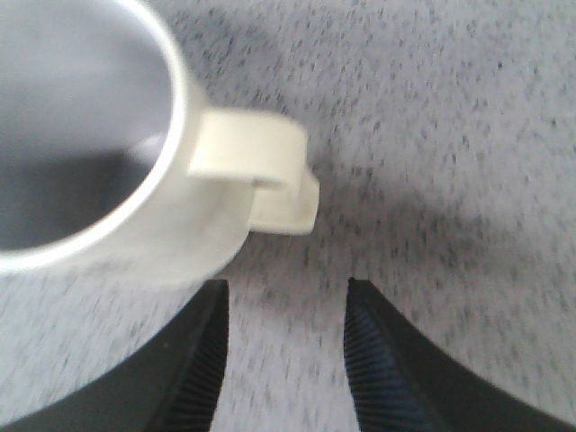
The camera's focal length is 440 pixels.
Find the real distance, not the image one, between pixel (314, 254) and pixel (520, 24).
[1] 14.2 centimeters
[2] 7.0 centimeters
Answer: [1] 14.2 centimeters
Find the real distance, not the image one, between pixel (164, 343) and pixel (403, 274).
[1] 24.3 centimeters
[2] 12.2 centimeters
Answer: [2] 12.2 centimeters
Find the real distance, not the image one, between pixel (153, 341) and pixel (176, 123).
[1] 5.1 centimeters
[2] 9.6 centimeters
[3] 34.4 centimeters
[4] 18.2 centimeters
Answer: [1] 5.1 centimeters
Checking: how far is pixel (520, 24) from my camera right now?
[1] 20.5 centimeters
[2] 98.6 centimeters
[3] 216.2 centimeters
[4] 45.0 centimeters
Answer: [1] 20.5 centimeters
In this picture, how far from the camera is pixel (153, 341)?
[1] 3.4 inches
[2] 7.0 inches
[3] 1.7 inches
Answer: [1] 3.4 inches
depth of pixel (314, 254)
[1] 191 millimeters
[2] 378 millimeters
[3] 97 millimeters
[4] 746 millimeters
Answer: [1] 191 millimeters
